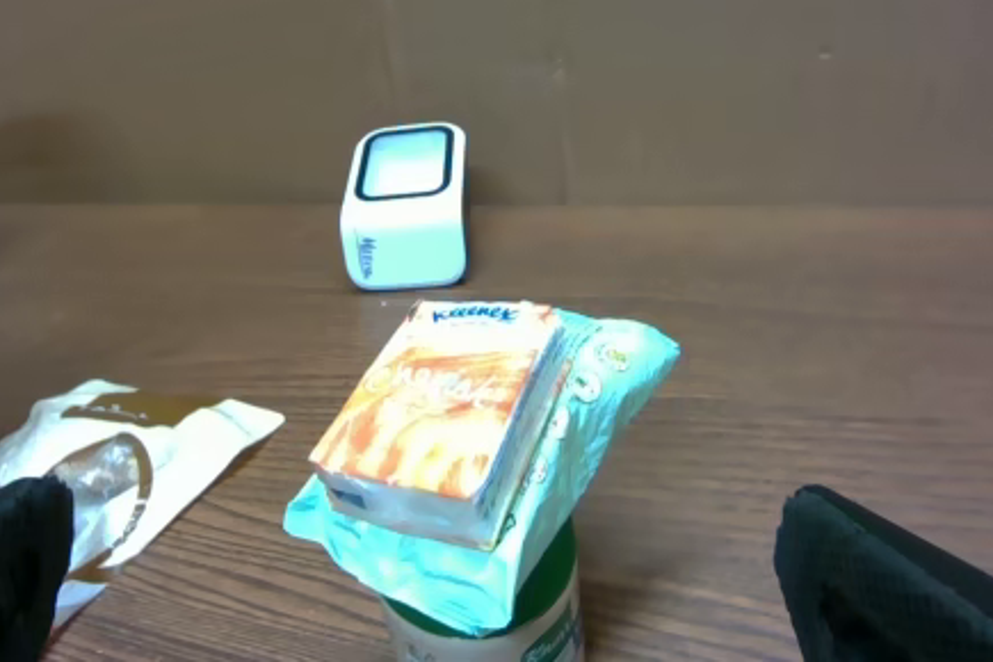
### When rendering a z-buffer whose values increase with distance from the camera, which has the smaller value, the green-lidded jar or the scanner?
the green-lidded jar

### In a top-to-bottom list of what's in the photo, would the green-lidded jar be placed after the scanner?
yes

